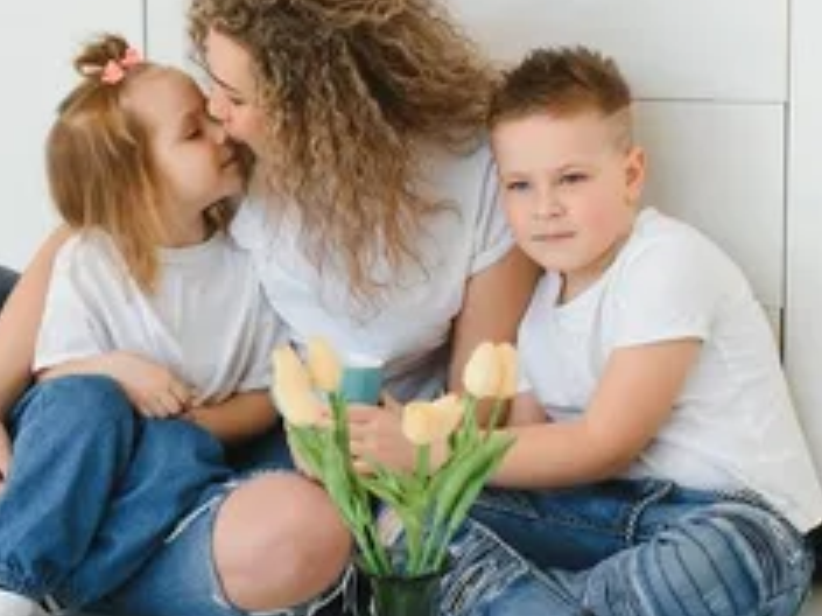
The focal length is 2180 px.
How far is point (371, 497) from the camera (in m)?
1.663
